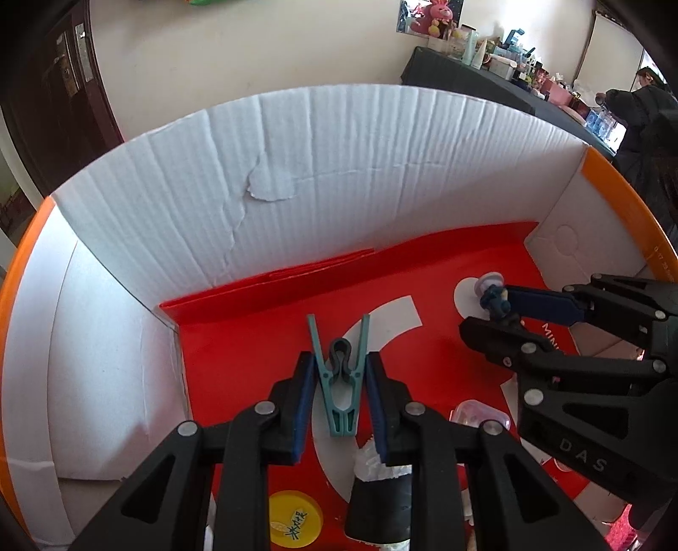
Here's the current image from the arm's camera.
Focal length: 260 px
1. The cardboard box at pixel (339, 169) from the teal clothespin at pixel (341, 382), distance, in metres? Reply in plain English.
distance from the cardboard box at pixel (339, 169) to the teal clothespin at pixel (341, 382) is roughly 0.096 metres
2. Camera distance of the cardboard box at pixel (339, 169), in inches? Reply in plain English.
The distance from the camera to the cardboard box at pixel (339, 169) is 4.1 inches.
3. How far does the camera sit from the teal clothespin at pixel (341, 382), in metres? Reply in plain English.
The distance between the lens and the teal clothespin at pixel (341, 382) is 0.118 metres.
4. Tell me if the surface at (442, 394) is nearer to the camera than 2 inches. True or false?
False
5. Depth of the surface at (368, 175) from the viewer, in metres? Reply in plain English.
Relative to the camera, the surface at (368, 175) sits at a depth of 0.110 metres.
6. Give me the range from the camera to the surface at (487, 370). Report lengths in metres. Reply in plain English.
The estimated depth of the surface at (487, 370) from the camera is 0.133 metres.
